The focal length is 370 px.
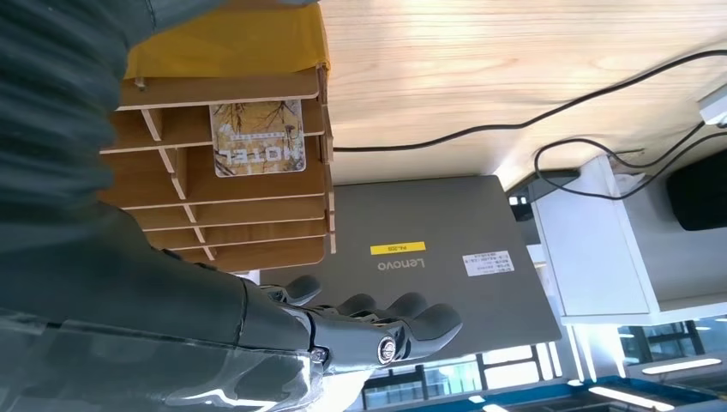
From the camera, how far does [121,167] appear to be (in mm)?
271

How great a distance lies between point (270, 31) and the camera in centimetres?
21.0

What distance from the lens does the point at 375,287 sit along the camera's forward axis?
0.488m

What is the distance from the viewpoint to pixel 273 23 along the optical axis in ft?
0.682

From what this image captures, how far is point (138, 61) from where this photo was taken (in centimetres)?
20.4

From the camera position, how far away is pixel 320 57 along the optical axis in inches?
8.81
